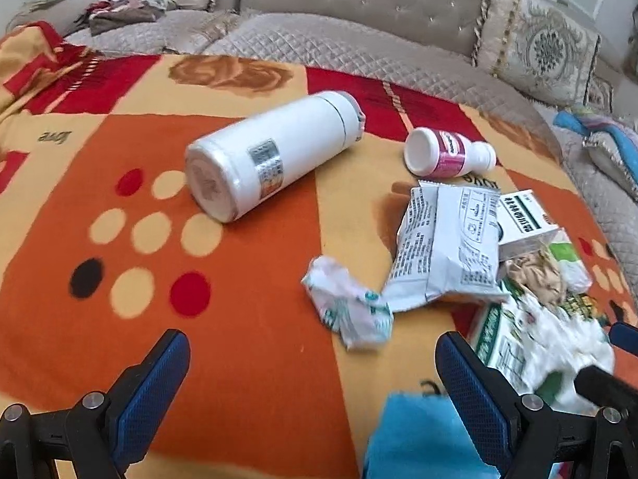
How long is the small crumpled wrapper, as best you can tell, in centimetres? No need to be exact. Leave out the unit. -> 6
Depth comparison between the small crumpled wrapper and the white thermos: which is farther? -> white thermos
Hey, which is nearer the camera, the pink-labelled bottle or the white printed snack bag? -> white printed snack bag
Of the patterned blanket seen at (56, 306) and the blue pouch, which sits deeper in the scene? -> patterned blanket
